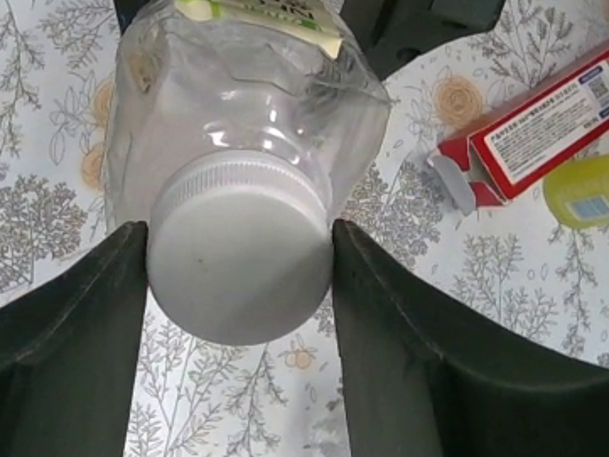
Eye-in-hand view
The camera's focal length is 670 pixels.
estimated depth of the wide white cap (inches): 5.3
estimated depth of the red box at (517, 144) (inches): 17.1
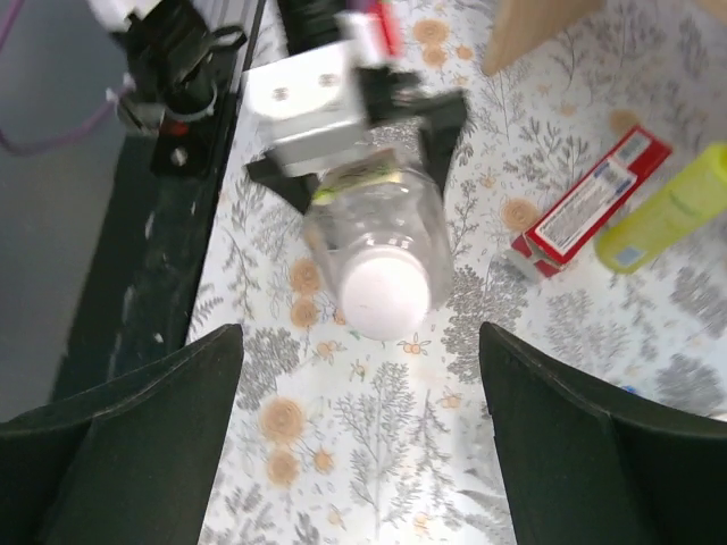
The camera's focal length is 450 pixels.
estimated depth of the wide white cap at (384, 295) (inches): 7.4
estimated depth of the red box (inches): 17.0
